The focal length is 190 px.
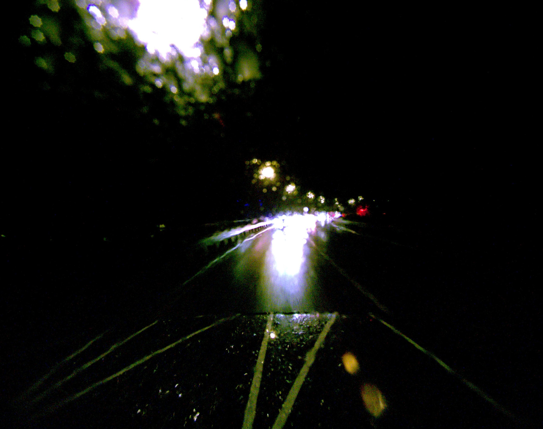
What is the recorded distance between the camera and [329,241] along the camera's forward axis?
1126 cm

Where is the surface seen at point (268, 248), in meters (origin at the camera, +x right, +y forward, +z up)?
(-0.22, 9.42, -1.58)

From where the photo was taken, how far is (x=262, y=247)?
395 inches

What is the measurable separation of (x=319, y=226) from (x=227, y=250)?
1698 cm

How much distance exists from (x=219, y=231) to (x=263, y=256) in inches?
389

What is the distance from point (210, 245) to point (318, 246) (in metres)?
5.35

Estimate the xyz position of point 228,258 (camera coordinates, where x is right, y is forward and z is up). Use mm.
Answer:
(-1791, 7788, -1693)

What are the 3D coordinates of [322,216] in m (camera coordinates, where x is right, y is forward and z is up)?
(19.17, 72.88, 0.07)

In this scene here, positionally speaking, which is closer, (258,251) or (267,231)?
(258,251)

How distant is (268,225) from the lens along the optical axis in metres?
26.1

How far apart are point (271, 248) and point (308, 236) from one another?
575 centimetres

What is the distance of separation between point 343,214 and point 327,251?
69.7 meters

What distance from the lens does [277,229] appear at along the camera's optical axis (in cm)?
2144

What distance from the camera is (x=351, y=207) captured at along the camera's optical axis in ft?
252

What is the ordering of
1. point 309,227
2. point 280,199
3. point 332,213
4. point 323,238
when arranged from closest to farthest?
point 323,238 < point 309,227 < point 332,213 < point 280,199

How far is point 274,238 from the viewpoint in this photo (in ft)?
45.6

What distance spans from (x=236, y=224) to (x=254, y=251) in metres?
13.4

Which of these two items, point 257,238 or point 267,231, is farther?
point 267,231

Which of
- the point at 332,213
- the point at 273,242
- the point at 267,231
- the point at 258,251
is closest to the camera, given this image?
the point at 258,251

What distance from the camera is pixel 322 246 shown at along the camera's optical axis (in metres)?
9.74

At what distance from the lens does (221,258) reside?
7.30 metres

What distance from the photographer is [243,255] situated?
26.1 feet

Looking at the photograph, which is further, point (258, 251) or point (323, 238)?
point (323, 238)
